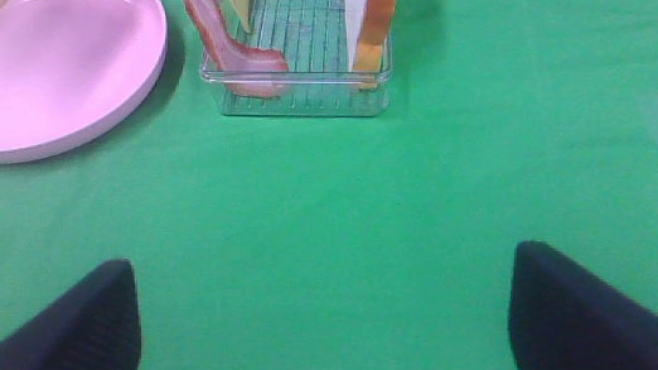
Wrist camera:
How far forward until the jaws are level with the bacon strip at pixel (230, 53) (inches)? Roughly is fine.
14 inches

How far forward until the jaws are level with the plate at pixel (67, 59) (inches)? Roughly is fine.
16 inches

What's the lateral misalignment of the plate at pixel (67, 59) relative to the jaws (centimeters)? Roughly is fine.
left 19 centimeters

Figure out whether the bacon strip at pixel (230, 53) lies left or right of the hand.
left

